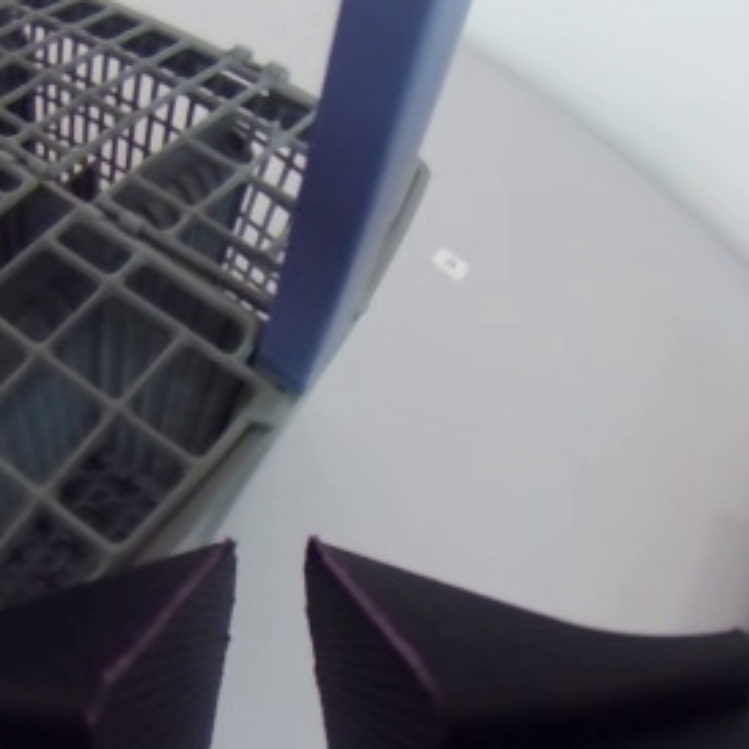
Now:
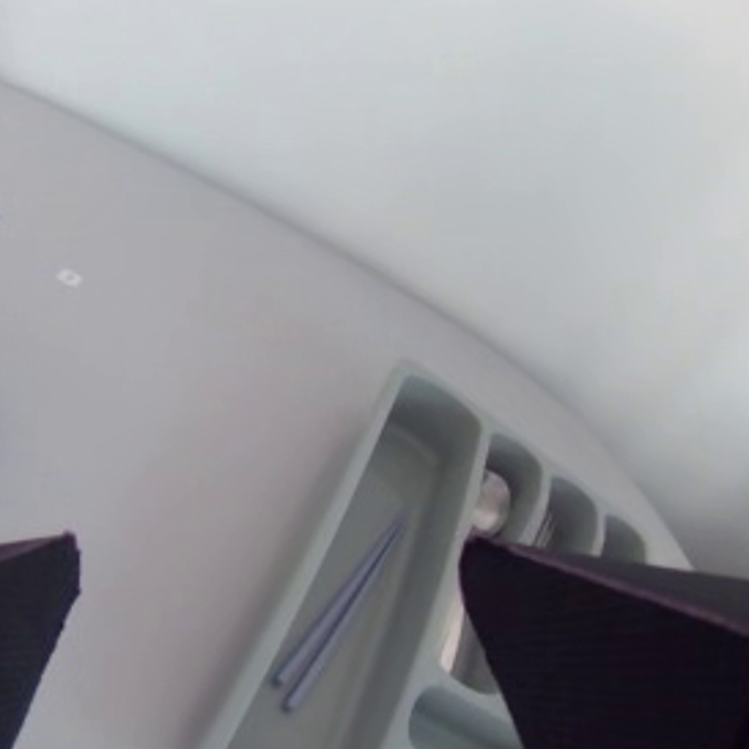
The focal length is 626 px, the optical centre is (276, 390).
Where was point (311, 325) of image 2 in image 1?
[726, 360]
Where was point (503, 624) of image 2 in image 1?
on the gripper
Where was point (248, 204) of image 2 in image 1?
[629, 163]
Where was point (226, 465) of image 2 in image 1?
[669, 597]
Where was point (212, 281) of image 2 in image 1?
[627, 286]
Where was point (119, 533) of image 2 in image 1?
hidden
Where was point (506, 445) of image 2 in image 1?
out of view
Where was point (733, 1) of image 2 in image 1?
out of view
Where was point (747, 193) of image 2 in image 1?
out of view
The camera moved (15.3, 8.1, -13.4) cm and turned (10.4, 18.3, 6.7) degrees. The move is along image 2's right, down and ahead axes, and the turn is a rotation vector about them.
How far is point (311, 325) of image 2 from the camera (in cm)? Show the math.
Match in image 1: (726, 360)
Lens distortion: too large to triangulate
Depth by eye ≈ 56.5 cm
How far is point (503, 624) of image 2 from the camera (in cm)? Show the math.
Match in image 1: it moves with the camera, so can't triangulate
Depth by eye ≈ 8.5 cm
